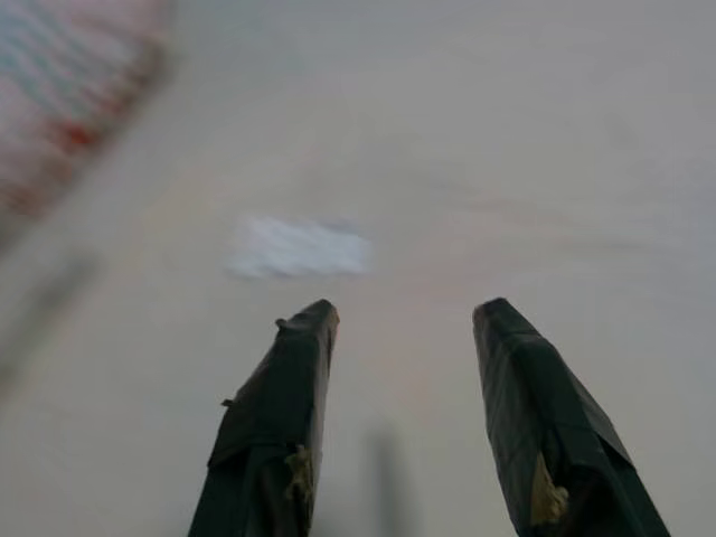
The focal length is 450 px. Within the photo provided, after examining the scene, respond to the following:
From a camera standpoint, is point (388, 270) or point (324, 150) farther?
point (324, 150)

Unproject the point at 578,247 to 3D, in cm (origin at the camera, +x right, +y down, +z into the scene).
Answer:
(14.9, -1.1, 30.3)

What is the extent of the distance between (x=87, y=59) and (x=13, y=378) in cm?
30.3

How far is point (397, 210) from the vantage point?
1.130ft

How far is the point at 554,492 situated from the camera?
0.064 metres

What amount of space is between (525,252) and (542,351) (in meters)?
0.242

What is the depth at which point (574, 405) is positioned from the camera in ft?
0.224

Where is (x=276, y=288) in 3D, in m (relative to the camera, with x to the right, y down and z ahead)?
(-0.054, 0.016, 0.302)

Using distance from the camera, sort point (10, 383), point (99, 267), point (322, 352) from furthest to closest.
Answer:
1. point (99, 267)
2. point (10, 383)
3. point (322, 352)

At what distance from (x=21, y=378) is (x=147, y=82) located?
384 millimetres

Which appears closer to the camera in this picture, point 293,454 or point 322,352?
point 293,454

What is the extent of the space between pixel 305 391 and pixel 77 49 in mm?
475

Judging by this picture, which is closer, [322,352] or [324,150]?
[322,352]

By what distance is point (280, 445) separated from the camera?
0.063 metres

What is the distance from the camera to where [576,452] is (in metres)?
0.062

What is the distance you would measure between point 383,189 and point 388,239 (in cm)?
5.9

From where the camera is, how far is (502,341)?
0.085 meters

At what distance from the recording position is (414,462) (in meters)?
0.213

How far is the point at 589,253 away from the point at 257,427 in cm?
28.9

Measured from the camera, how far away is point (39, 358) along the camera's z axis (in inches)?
11.07

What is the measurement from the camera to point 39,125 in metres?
0.371

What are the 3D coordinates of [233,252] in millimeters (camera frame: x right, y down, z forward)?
(-91, -8, 329)

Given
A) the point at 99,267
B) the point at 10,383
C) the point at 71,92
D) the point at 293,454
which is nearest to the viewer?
the point at 293,454
